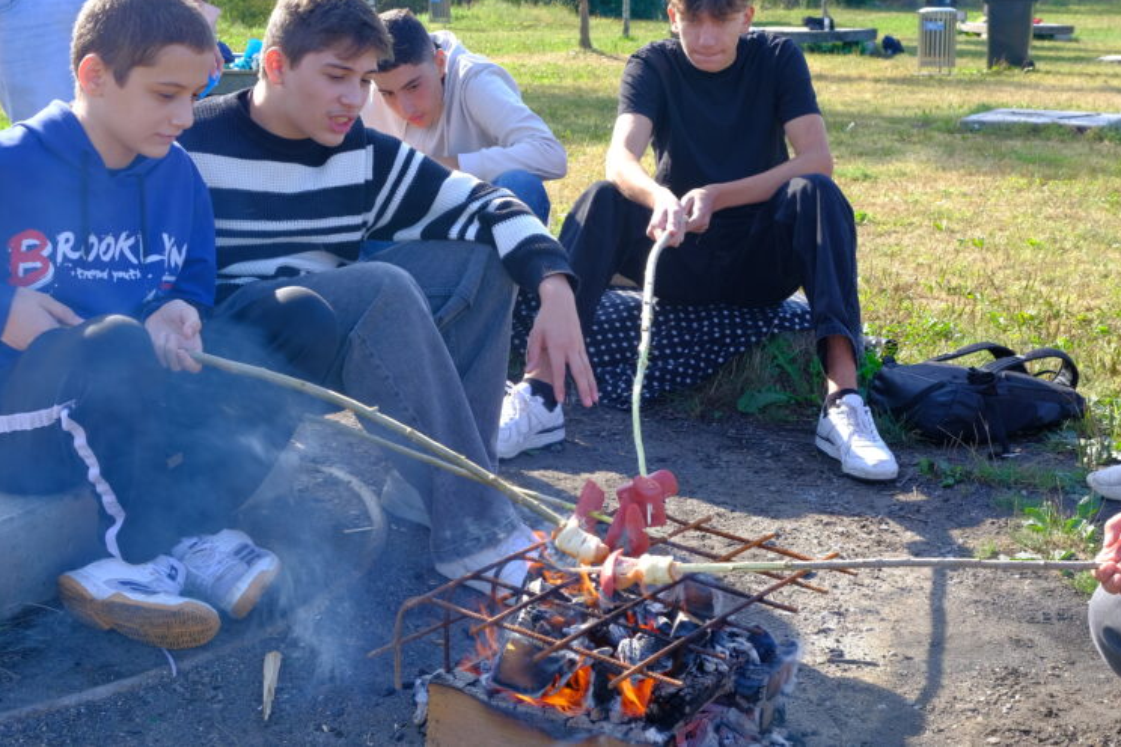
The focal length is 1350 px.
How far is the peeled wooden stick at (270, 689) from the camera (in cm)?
265.4
